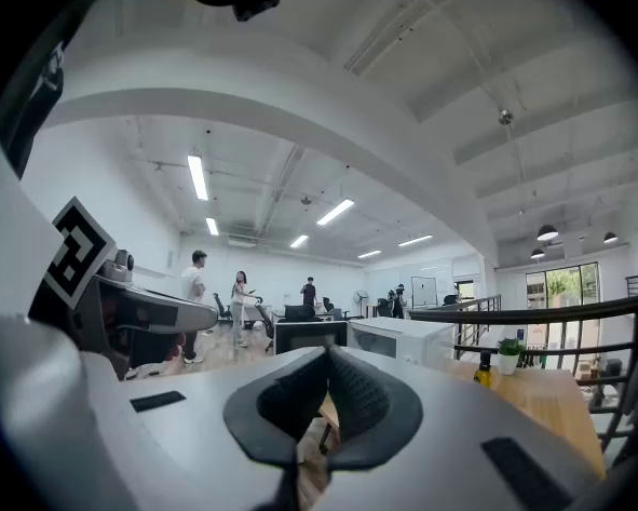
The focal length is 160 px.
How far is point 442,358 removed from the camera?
48.7 centimetres

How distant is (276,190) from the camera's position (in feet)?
12.716

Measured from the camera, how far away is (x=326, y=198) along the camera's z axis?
15.071ft

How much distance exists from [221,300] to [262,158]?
543.3 cm

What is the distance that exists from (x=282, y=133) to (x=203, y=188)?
2586 mm

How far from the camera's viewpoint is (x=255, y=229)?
19.909 ft

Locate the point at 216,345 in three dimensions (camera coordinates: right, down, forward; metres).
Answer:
(-2.474, 2.096, 3.227)

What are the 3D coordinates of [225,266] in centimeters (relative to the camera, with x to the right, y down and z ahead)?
(-384.5, 40.7, 618.8)

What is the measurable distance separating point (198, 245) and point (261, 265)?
9.221 feet

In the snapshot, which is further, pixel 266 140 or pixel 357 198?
pixel 357 198

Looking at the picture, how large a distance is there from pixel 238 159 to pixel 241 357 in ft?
13.142

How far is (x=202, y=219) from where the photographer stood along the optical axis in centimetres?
529.6

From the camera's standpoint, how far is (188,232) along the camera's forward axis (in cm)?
582.7

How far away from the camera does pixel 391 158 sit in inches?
51.40

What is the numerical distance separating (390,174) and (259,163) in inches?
112.37

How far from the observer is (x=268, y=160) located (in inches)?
120.55

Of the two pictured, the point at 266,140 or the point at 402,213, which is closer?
the point at 266,140

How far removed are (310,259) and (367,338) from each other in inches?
256.45

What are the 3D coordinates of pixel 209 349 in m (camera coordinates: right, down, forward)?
(-2.400, 2.001, 2.870)

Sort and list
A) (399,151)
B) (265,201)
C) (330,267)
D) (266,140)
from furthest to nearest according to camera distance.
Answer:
(330,267) → (265,201) → (266,140) → (399,151)

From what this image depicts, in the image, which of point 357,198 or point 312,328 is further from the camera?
point 357,198

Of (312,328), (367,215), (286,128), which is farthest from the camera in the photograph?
(367,215)

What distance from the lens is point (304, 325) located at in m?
0.739
